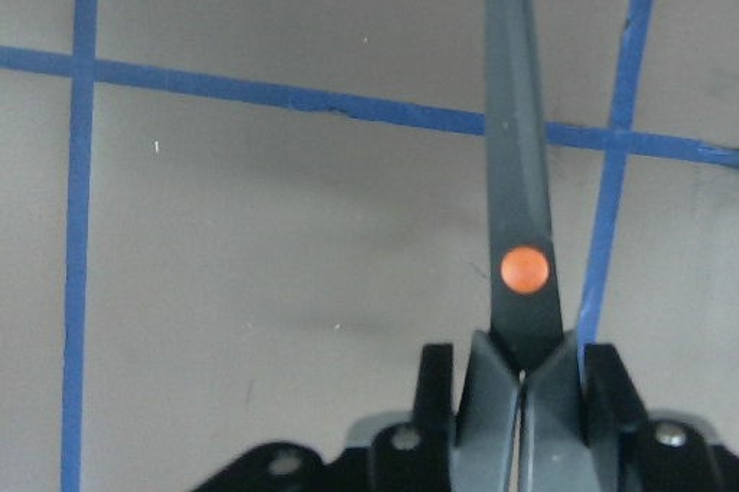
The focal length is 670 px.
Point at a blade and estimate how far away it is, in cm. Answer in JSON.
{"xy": [527, 313], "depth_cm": 14.2}
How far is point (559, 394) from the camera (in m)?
0.14
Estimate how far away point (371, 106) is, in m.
0.30
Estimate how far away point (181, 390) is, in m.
0.32
